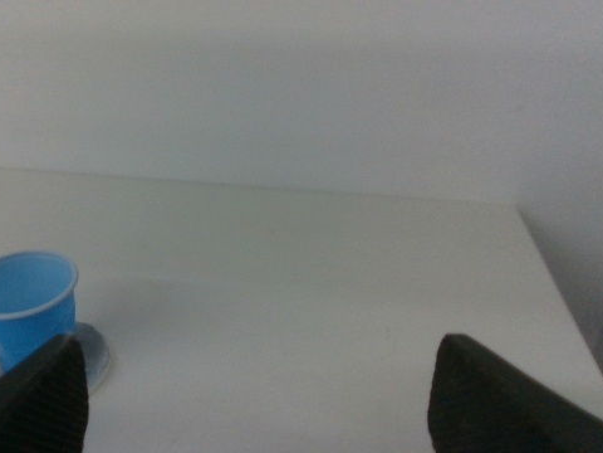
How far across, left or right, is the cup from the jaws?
Left by 15.0 centimeters
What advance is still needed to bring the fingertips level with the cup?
24.6 centimeters
